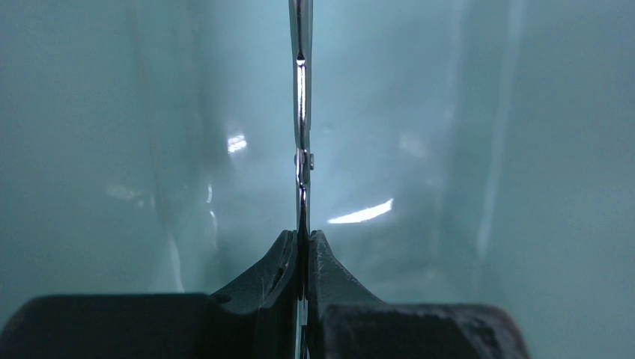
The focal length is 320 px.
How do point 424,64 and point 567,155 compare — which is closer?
point 567,155

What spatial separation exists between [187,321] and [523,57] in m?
0.175

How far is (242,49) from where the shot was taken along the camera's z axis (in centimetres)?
18.1

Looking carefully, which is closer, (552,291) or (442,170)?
(552,291)

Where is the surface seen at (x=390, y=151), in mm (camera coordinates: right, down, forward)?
(44, -20, 207)

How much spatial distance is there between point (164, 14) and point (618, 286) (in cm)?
23.8

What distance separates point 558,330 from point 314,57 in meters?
0.181

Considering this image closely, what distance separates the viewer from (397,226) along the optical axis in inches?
8.90

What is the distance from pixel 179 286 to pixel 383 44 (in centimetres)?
20.1

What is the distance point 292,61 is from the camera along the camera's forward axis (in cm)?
18.6

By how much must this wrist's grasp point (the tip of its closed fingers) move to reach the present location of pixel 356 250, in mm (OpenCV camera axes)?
(32, 24, 81)

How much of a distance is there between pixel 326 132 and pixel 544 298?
0.141m

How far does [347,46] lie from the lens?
7.27 inches

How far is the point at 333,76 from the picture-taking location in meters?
0.190

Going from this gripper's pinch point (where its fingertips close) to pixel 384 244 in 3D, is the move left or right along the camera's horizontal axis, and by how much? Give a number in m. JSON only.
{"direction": "right", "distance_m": 0.052}

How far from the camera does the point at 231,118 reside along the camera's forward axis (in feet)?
0.631

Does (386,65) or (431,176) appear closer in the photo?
(386,65)

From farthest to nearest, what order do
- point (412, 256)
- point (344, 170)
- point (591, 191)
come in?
point (412, 256) > point (344, 170) > point (591, 191)

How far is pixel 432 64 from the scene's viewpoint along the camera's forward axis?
19.2 cm

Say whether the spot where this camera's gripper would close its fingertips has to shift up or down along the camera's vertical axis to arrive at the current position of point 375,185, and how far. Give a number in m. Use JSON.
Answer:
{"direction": "up", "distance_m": 0.023}

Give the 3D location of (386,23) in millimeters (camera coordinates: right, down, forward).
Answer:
(36, -91, 182)

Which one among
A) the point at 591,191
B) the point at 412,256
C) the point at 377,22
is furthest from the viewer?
the point at 412,256

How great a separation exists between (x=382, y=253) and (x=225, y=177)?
0.398 feet

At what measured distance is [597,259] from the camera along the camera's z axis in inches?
4.75

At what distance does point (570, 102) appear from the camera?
12.7 centimetres

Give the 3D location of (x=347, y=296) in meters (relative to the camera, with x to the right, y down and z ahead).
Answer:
(0.006, 0.027, 0.076)

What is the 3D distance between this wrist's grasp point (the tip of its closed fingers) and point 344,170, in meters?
0.072
